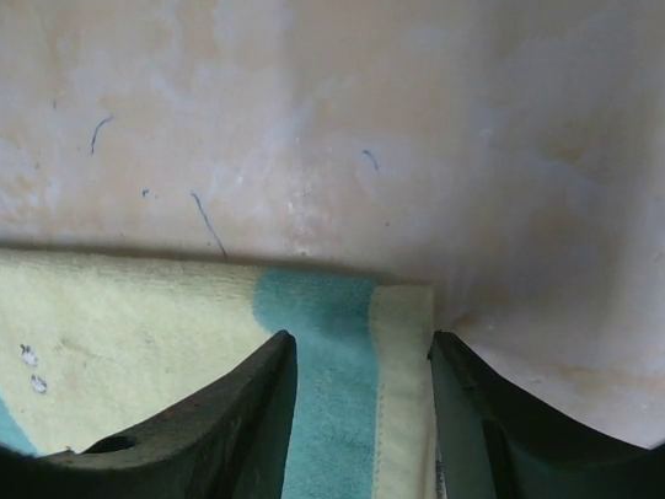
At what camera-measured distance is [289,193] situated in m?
0.17

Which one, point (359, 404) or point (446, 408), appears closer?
point (446, 408)

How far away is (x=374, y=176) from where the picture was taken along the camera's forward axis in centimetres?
15.2

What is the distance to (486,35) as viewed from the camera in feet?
0.42

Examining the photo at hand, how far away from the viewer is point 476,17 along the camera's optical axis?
128 mm

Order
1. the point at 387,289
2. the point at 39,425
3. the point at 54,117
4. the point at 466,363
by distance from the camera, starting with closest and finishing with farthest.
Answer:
the point at 466,363
the point at 387,289
the point at 54,117
the point at 39,425

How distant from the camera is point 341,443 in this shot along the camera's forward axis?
0.18m

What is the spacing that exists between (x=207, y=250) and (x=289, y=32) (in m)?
0.08

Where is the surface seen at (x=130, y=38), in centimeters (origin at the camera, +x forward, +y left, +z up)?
(18.1, 6.5, 6.9)

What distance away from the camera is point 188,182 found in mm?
186

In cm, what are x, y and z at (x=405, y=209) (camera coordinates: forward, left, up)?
(15.0, -2.1, 1.1)

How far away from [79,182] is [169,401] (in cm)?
9.2

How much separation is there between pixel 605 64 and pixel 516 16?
23 mm

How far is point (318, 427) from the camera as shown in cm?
18.0

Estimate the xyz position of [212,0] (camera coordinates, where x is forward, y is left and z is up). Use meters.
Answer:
(0.163, 0.035, 0.073)

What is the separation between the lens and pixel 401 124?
144mm

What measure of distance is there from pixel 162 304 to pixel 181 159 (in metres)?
0.05

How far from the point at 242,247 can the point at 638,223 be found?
0.394 ft

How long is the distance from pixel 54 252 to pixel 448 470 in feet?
0.61

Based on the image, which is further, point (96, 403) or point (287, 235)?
point (96, 403)

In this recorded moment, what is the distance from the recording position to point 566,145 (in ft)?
0.41

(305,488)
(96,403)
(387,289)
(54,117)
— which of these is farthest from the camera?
(96,403)

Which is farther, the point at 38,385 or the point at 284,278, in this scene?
the point at 38,385
